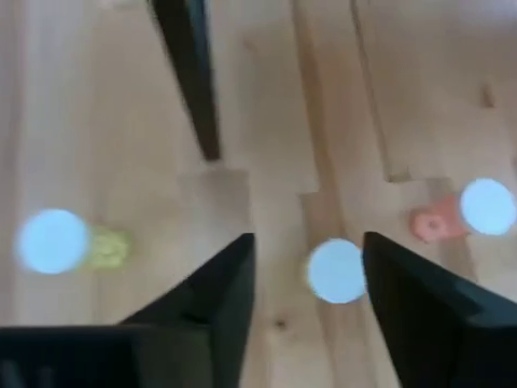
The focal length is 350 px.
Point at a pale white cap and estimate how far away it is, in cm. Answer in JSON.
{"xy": [488, 203], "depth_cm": 15.6}
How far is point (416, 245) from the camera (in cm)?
21.3
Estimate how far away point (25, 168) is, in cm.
20.8
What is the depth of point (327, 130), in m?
0.23
